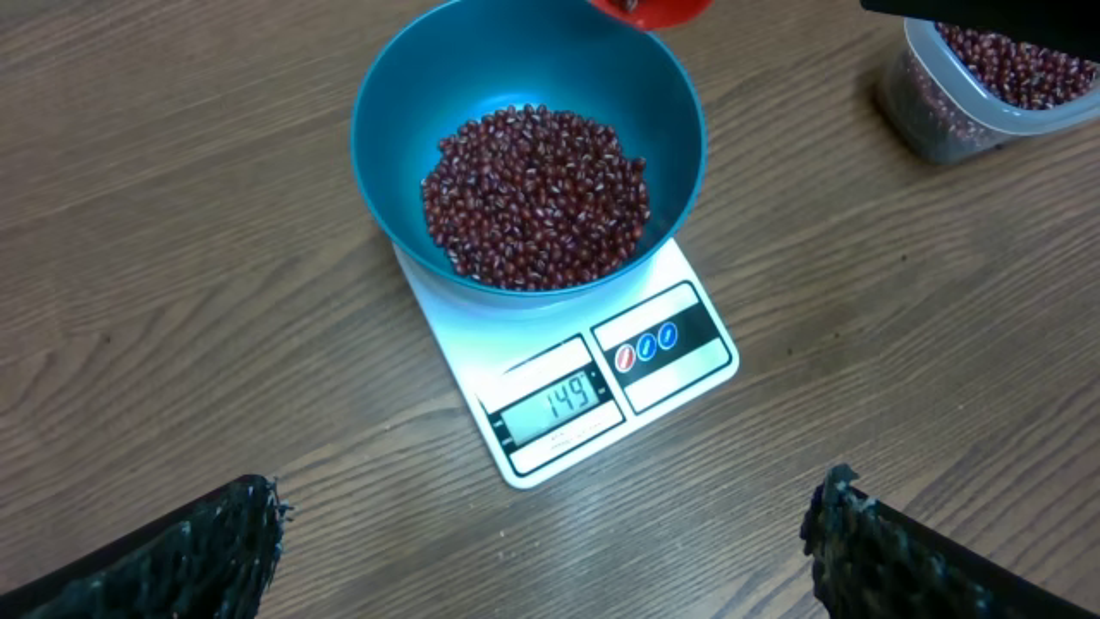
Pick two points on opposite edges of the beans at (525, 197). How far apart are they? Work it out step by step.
Physical size ≈ 12.8 cm
Endpoints: (421, 197), (648, 197)
Size in the image = 648 − 421 = 227 px
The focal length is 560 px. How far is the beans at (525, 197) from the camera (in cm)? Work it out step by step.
Depth = focal length × physical size / size in the image = 560 × 12.8 / 227 = 31.6 cm
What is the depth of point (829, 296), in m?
0.361
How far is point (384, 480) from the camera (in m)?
0.314
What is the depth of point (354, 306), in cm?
34.4
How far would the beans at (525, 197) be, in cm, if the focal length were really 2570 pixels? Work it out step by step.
Depth = focal length × physical size / size in the image = 2570 × 12.8 / 227 = 144.9 cm
